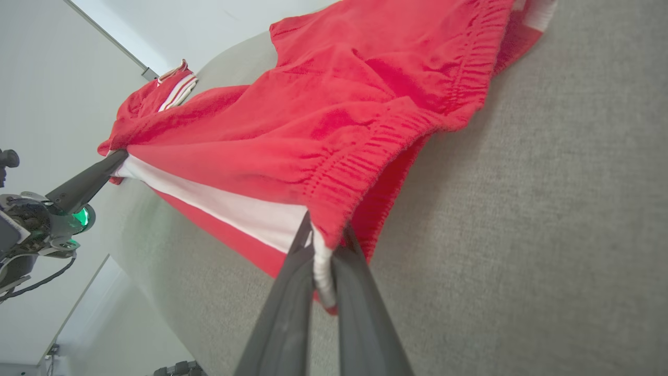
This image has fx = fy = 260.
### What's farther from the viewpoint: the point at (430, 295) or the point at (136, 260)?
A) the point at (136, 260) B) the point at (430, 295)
A

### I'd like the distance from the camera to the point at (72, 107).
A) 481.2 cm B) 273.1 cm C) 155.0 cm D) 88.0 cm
D

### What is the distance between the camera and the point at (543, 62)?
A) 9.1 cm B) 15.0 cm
B

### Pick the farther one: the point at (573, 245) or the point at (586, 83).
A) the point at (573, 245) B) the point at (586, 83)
B

